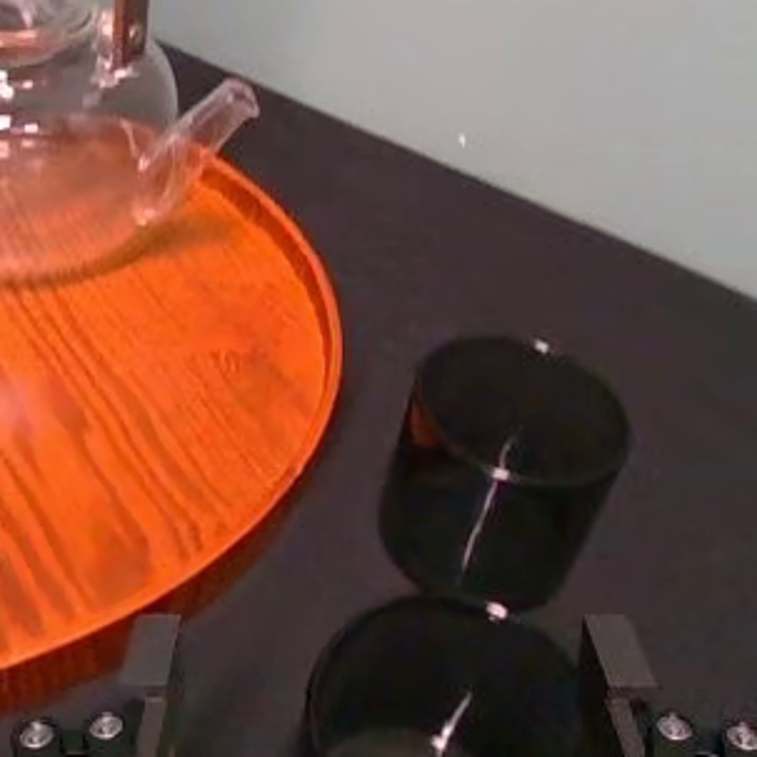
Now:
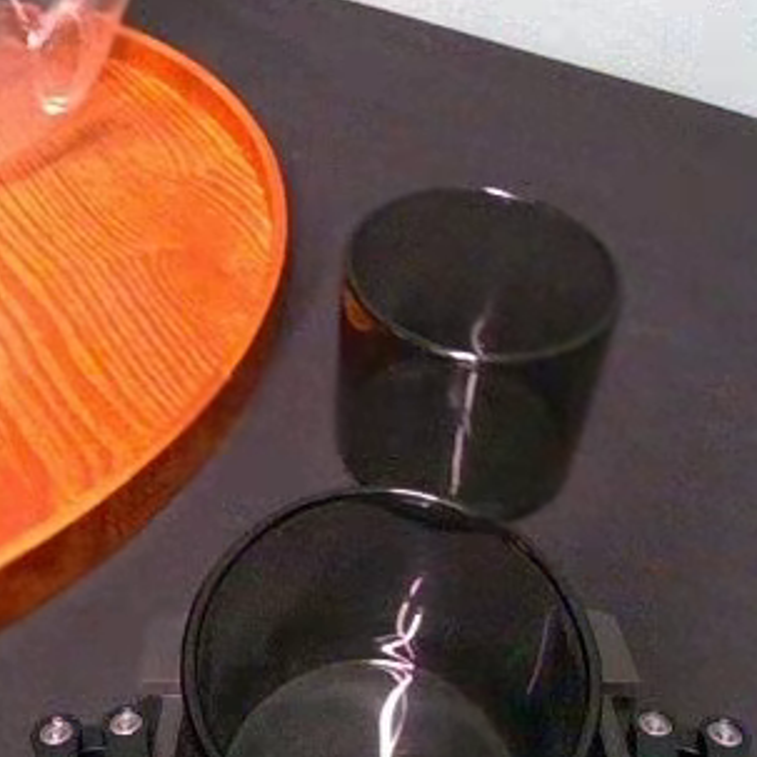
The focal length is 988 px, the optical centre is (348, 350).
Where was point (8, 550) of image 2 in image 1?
[134, 603]
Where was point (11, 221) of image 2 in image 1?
[99, 311]
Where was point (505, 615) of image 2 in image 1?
[544, 685]
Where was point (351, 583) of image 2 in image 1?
[423, 651]
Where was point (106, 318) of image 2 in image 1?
[186, 408]
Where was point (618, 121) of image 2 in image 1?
[605, 272]
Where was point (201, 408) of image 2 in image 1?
[280, 496]
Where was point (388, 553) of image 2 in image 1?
[455, 630]
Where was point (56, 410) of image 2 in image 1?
[149, 485]
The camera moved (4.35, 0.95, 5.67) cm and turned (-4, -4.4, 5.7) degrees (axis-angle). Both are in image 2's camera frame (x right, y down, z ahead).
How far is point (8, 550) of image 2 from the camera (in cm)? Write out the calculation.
Match in image 1: (134, 603)
Lens distortion: small
With the camera's turn undone = (134, 603) rotated by (4, 4.4, -5.7) degrees = (237, 544)
Shift in x = 237 - 8 = 229 px
Pixels from centre = 237 - 348 = -111 px
Depth = (focal length × move right - pixels from centre × move ahead) / shift = (988 × 4.35 - (-111) × 5.67) / 229 = (4297.8 - (-629.37)) / 229 = 4927.17 / 229 = 21.5 cm
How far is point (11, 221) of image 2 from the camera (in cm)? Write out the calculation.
Match in image 1: (99, 311)
Lens distortion: small
With the camera's turn undone = (99, 311) rotated by (4, 4.4, -5.7) degrees = (171, 264)
Shift in x = 171 - 11 = 160 px
Pixels from centre = 171 - 348 = -177 px
Depth = (focal length × move right - pixels from centre × move ahead) / shift = (988 × 4.35 - (-177) × 5.67) / 160 = (4297.8 - (-1003.59)) / 160 = 5301.39 / 160 = 33.1 cm
